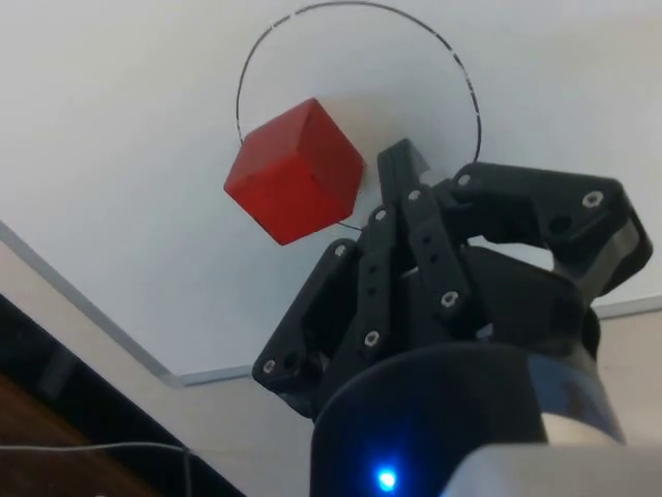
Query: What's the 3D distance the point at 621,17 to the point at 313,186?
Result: 15.6 centimetres
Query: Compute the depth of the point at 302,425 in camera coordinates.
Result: 62.1 centimetres
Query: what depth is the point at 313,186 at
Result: 31.1 centimetres
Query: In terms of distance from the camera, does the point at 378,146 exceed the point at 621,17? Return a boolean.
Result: true
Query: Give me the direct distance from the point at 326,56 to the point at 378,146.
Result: 5.9 centimetres
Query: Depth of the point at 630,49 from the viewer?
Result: 28.7 centimetres
